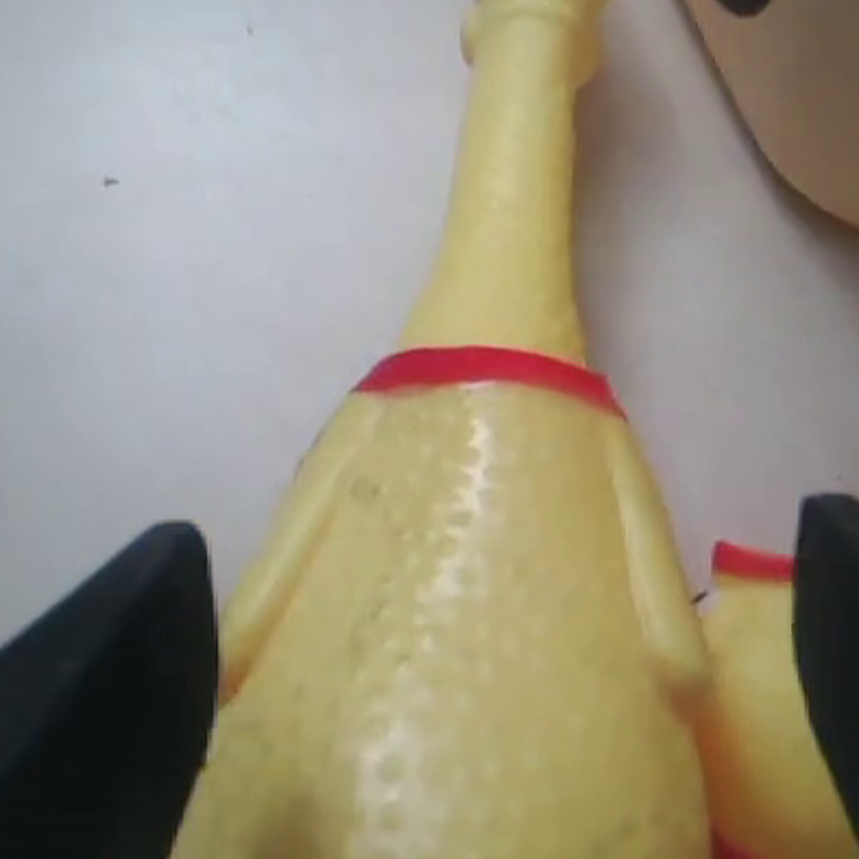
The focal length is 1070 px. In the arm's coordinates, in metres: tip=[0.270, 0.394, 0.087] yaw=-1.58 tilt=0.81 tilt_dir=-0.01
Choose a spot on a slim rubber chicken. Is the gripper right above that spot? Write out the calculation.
Slim rubber chicken: pixel (775, 829)
Where the gripper would land: (487, 696)
Gap right in the image: about 0.042 m
Gap up in the image: about -0.023 m
Image right, in the arm's axes = (cos(yaw), sin(yaw)) = (cos(-1.58), sin(-1.58)) = (-0.009, -1.000)
Image up, in the arm's axes = (-sin(yaw), cos(yaw)) = (1.000, -0.009)
Move = gap right * image right + gap up * image up = 0.042 * (-0.009, -1.000) + (-0.023) * (1.000, -0.009) = (-0.023, -0.042) m
Target = tip + move = (0.270, 0.394) + (-0.023, -0.042) = (0.247, 0.352) m
Length of the move = sqrt((-0.023)^2 + (-0.042)^2) = 0.048 m
Lined up (within 0.02 m)? 0.048 >= 0.02, so no
